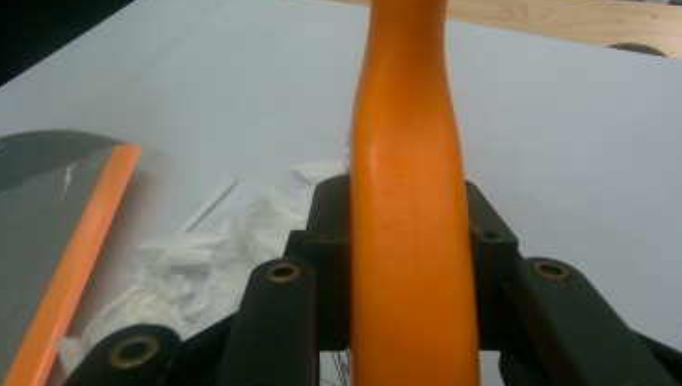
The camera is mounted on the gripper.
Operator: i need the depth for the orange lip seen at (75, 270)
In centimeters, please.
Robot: 23.1
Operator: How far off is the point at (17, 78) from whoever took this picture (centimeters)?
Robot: 44.3
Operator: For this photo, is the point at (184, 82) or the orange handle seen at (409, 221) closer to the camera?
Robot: orange handle seen at (409, 221)
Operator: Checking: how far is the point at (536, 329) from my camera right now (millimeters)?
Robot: 61
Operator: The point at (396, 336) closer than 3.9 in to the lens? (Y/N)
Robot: Y
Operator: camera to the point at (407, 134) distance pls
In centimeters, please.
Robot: 8.5
